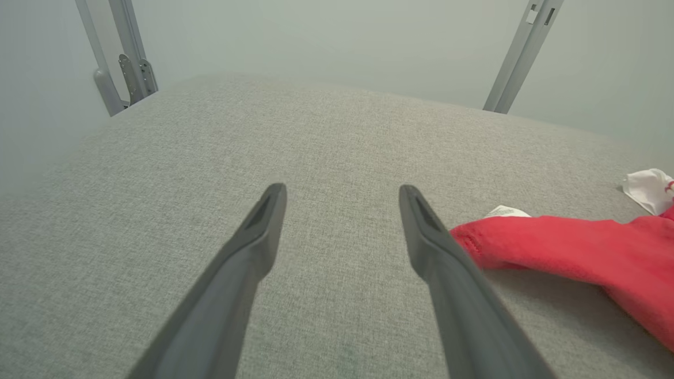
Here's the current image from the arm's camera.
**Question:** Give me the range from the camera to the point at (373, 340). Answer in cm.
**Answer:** 16.5 cm

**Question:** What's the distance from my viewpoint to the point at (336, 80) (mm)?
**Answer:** 735 mm

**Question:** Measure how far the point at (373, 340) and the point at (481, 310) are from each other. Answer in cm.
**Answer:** 11.9 cm

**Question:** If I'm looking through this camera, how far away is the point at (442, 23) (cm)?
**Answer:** 61.7 cm

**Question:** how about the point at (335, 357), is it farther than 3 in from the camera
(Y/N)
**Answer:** Y

